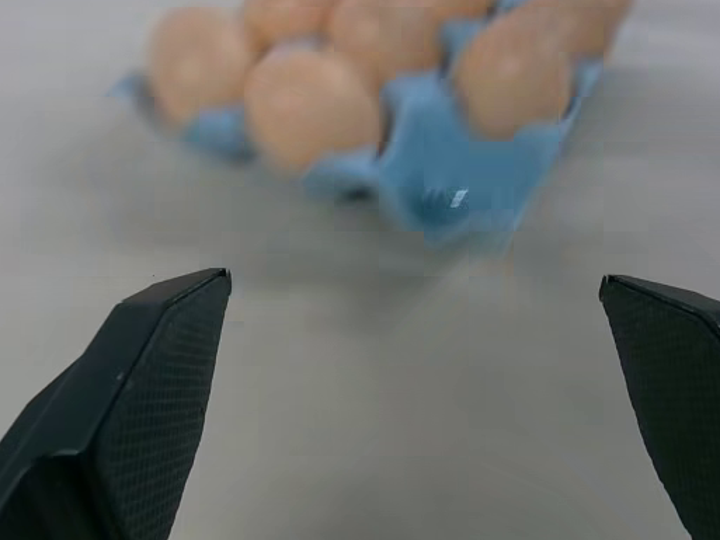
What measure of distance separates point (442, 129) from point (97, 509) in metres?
0.163

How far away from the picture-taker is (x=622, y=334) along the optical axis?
96 millimetres

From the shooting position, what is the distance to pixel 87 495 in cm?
5.9

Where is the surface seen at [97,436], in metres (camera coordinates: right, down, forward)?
(-0.027, 0.017, 0.058)

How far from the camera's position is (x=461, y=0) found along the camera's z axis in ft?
0.681

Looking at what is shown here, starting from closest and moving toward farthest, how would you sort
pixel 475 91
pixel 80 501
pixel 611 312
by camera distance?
pixel 80 501 → pixel 611 312 → pixel 475 91

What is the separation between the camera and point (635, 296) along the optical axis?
0.296ft

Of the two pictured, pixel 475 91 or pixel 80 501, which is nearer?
pixel 80 501

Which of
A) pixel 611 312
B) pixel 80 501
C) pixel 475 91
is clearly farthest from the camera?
pixel 475 91

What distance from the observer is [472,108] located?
7.63 inches

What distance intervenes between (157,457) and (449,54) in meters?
0.174

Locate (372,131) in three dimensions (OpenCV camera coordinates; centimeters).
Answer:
(0.4, -4.6, 18.3)

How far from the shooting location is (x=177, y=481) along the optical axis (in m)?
0.077

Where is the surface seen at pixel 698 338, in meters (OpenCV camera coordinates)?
(0.045, 0.009, 0.072)

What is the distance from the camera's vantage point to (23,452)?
57mm

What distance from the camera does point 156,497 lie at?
7.1cm

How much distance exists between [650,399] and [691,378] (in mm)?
13

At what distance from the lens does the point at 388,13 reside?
8.05 inches

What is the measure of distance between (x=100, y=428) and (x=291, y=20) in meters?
0.189

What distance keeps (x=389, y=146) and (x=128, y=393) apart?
0.133 meters

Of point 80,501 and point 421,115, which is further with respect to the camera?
point 421,115
